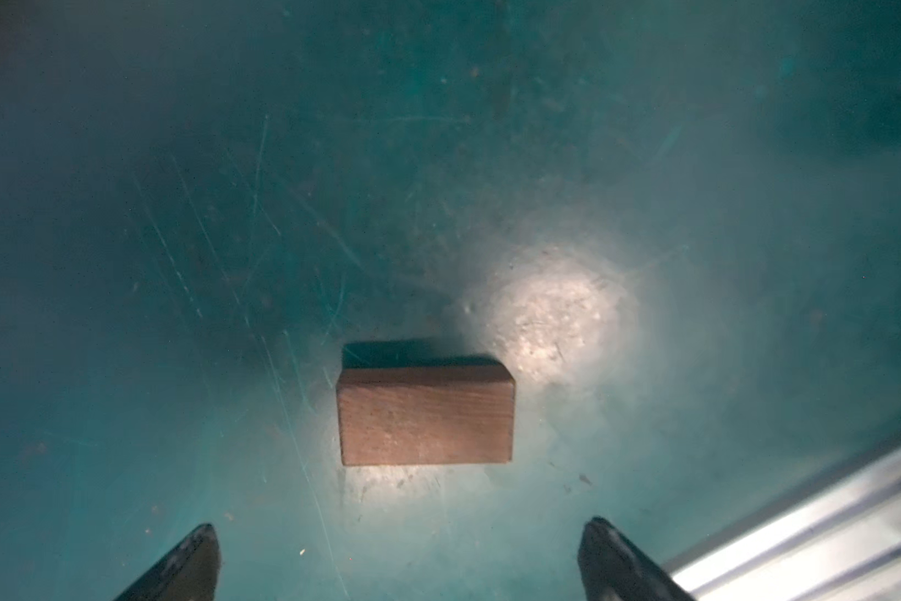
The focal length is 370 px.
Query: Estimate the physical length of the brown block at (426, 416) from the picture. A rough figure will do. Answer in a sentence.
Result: Lengthwise, the brown block at (426, 416) comes in at around 6 cm.
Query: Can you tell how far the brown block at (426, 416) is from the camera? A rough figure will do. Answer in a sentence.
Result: The brown block at (426, 416) is at a depth of 13 cm.
